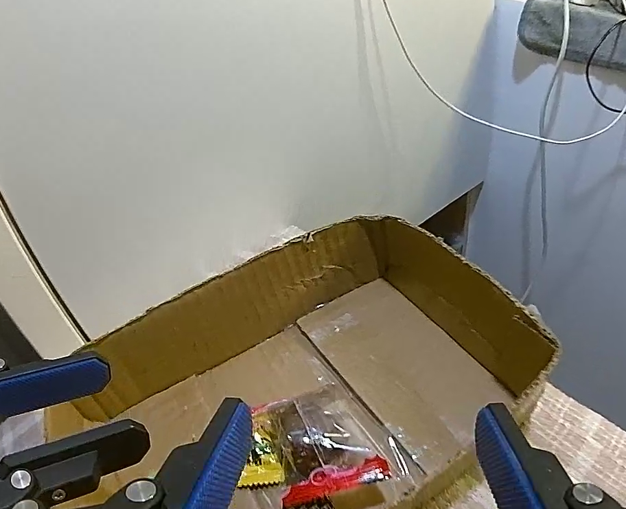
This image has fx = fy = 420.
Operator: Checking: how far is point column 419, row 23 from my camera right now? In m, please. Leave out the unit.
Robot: 0.427
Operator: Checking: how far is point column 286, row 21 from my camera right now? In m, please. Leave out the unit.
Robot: 0.330
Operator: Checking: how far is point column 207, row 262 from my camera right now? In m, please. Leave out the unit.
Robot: 0.387
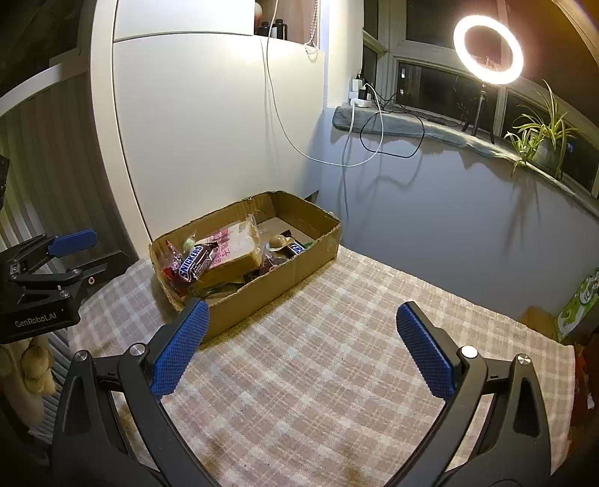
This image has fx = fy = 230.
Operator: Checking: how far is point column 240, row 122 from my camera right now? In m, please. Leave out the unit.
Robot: 0.456
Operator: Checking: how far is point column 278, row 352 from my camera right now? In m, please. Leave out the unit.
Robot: 0.243
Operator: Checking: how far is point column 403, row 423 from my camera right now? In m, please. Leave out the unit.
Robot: 0.165
